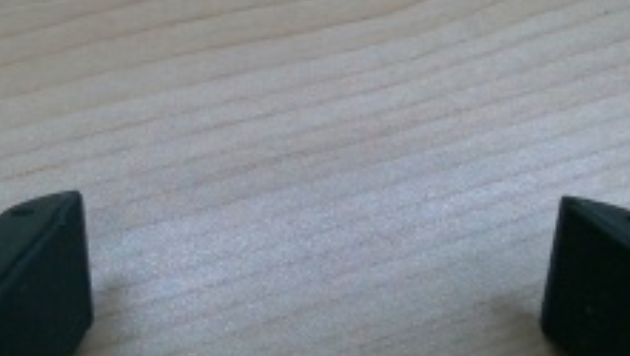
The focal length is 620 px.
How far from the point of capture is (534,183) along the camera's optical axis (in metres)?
0.12

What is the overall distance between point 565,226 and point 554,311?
19mm

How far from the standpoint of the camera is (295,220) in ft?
0.38

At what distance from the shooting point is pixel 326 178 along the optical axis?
12.2 cm

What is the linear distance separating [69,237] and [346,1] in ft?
0.30

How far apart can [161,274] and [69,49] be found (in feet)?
0.19

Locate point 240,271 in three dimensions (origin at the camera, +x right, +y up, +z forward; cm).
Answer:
(-1.4, -1.7, 11.1)

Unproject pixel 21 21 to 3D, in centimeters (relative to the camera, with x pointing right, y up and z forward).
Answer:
(-6.6, 3.5, 13.5)

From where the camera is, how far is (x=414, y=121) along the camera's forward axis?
0.13m

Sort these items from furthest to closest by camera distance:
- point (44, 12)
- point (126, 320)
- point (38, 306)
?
point (44, 12) → point (126, 320) → point (38, 306)

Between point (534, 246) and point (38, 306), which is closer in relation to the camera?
point (38, 306)

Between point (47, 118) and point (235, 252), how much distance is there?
0.161 feet

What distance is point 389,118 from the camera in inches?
5.12

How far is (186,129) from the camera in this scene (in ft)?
0.41

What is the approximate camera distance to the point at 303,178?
12.1 cm

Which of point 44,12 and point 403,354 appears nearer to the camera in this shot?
point 403,354

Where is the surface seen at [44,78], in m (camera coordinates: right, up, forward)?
(-0.058, 0.021, 0.128)

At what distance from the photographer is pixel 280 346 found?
0.10 m

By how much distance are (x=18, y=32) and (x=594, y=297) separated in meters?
0.12

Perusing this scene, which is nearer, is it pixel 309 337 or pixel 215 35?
pixel 309 337

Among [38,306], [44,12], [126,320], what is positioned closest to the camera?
[38,306]

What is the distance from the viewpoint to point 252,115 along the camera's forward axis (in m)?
0.13

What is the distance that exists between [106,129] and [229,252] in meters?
0.04
